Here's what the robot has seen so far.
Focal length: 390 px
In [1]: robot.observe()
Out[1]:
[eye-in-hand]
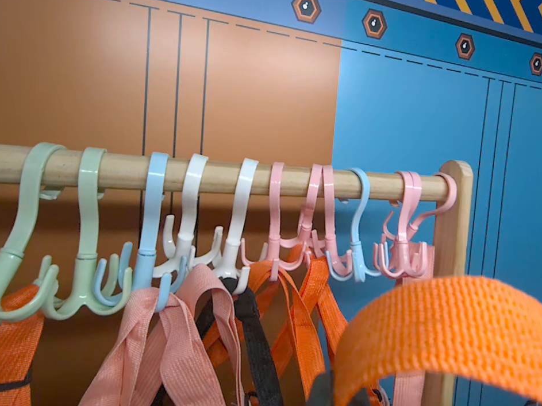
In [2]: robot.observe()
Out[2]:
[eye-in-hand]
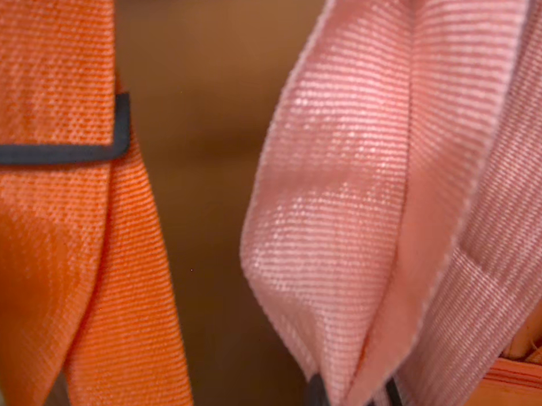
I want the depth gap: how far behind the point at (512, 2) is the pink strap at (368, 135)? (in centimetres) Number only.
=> 2.2
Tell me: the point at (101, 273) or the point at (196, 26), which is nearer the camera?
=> point at (101, 273)
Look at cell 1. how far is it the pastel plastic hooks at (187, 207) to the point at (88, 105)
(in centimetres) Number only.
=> 24.3
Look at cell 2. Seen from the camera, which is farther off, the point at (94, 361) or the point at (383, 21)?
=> point at (94, 361)
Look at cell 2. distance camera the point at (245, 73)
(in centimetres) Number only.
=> 32.0
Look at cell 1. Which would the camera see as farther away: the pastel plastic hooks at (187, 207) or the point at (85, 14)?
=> point at (85, 14)
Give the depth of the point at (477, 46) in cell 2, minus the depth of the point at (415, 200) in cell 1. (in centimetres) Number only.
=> -34.2
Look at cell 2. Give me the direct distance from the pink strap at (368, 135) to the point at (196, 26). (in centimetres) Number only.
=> 27.7
